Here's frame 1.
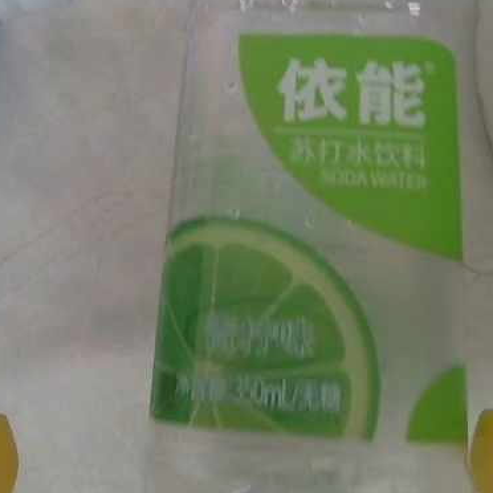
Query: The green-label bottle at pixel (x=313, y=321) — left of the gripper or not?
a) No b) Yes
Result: a)
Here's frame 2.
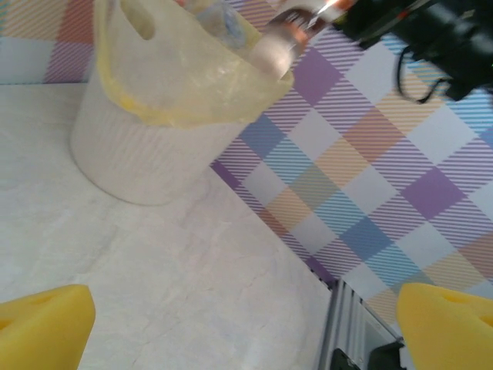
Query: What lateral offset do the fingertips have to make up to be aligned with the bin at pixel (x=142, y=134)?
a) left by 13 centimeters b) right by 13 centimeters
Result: a)
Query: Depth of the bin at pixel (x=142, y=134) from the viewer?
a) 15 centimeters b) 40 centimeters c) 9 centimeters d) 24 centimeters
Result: b)
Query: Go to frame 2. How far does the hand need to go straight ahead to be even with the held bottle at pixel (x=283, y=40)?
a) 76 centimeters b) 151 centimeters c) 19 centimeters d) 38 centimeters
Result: c)
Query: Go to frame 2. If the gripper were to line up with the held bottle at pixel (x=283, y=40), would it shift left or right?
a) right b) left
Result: a)
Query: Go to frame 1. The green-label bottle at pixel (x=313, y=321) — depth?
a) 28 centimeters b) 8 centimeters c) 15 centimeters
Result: b)
